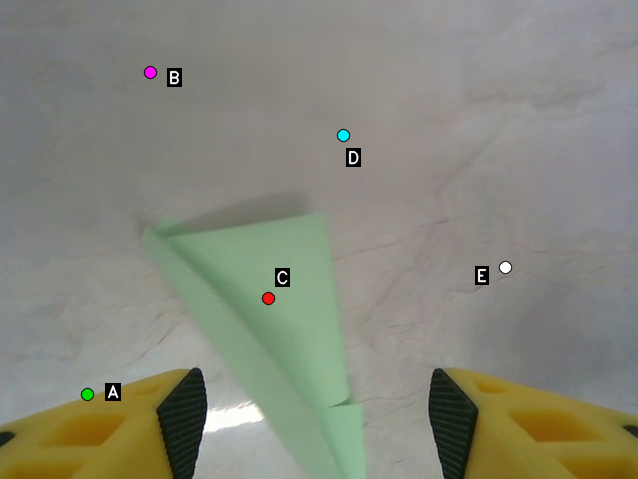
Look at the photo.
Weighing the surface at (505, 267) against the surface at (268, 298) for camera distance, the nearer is the surface at (268, 298).
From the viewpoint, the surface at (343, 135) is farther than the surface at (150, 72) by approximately 43 millimetres.
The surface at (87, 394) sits 162 millimetres from the camera.
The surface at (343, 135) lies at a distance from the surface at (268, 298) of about 95 millimetres.
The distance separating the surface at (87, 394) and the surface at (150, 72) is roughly 139 millimetres.
